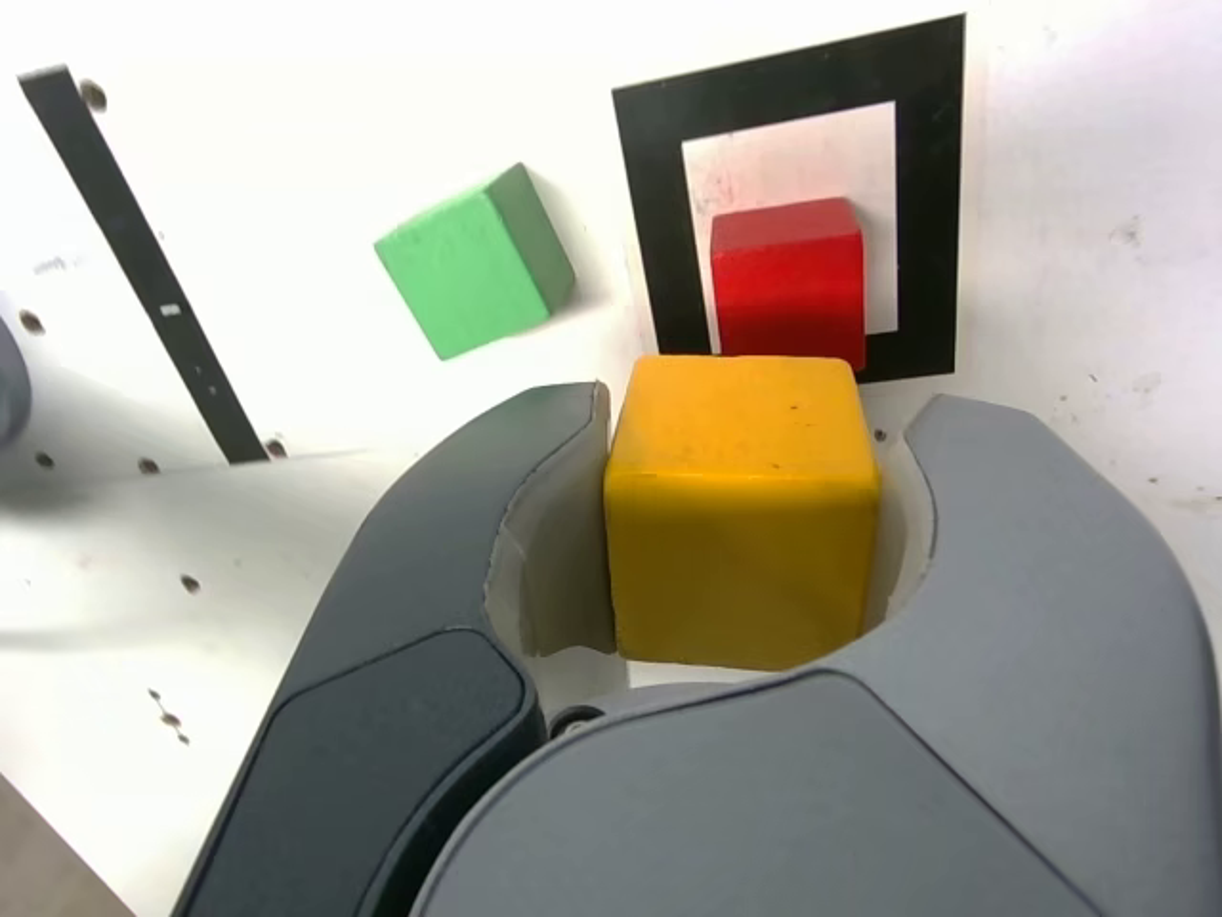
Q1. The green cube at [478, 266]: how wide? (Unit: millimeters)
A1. 52 millimeters.

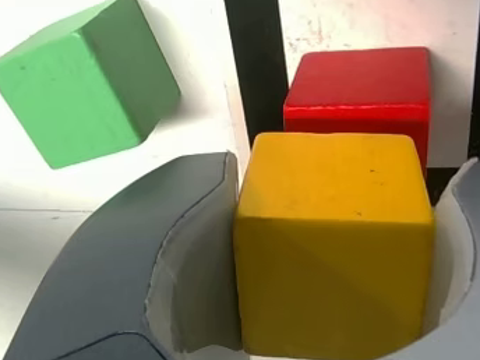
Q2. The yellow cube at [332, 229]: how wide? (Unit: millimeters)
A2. 38 millimeters.

